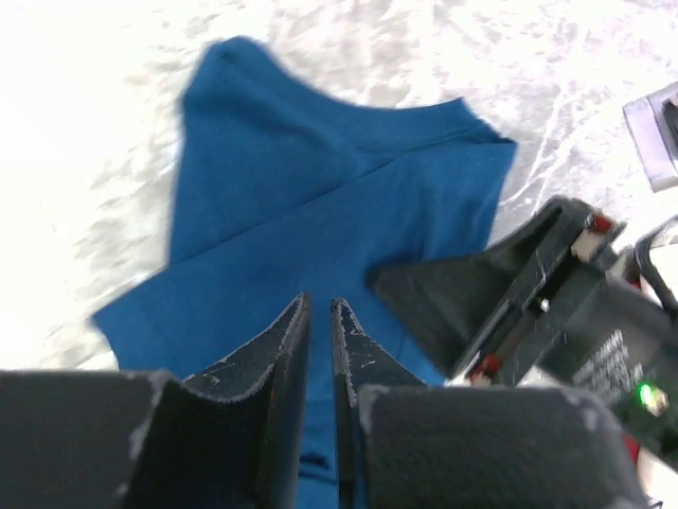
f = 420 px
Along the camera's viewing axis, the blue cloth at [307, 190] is 234mm out.
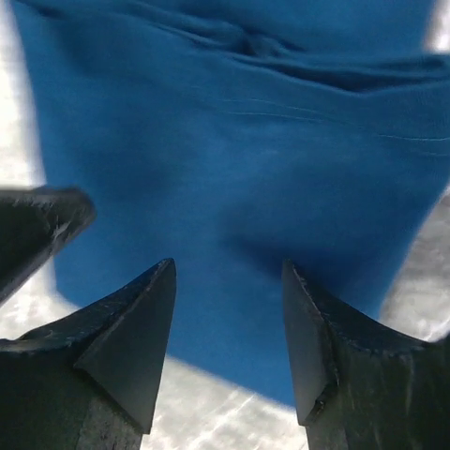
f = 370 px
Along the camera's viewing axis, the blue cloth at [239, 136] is 164mm out.
